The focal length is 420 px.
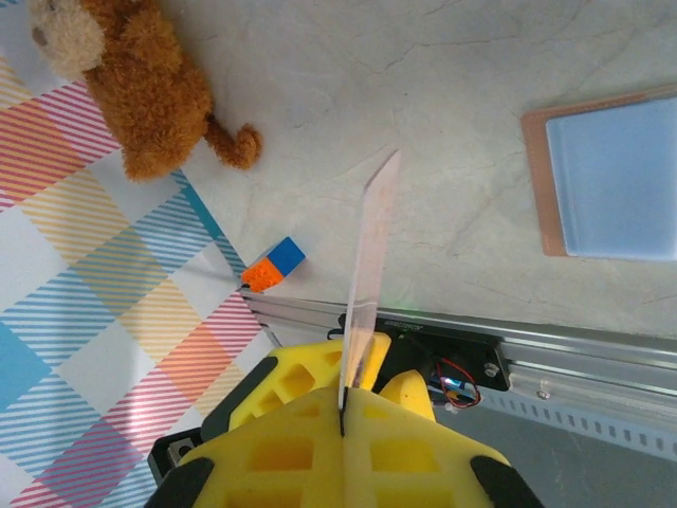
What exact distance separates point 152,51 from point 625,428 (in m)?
0.504

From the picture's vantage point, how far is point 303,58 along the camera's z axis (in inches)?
12.24

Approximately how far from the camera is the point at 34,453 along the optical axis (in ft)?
1.531

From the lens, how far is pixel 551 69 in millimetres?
221

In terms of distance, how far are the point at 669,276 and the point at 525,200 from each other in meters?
0.096

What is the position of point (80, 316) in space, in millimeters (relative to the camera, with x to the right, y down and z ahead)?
(-307, 75, 501)

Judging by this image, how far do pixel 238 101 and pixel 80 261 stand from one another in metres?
0.291

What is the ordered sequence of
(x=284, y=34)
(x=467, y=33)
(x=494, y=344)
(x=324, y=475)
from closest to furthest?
(x=324, y=475) → (x=467, y=33) → (x=284, y=34) → (x=494, y=344)

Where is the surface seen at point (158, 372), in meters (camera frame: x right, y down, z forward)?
(-0.242, 0.161, 0.571)

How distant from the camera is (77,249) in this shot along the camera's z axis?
1.632 ft

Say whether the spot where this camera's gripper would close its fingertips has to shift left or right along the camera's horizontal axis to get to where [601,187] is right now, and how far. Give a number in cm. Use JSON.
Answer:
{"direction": "right", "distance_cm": 14.9}

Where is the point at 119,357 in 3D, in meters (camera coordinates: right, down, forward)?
(-0.277, 0.131, 0.533)

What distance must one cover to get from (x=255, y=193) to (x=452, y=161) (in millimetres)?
239

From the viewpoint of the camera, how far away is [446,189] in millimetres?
310

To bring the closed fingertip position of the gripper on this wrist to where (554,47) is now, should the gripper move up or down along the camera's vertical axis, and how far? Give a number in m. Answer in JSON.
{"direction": "up", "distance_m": 0.143}

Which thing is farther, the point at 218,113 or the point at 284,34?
the point at 218,113

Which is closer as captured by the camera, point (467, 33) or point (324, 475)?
point (324, 475)

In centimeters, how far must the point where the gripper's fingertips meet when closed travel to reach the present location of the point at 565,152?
21.1

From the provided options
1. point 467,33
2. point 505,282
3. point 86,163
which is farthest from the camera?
point 86,163

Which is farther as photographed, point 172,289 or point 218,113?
point 172,289

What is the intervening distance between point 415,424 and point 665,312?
0.926ft

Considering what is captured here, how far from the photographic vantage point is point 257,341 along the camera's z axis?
694 mm

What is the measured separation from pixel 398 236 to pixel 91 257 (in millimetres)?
382

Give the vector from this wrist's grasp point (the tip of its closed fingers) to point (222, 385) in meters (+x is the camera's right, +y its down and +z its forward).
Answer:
(-0.174, 0.168, 0.554)

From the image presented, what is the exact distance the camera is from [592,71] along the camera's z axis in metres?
0.211

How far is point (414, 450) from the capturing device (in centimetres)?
7.0

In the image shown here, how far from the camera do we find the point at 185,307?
600 mm
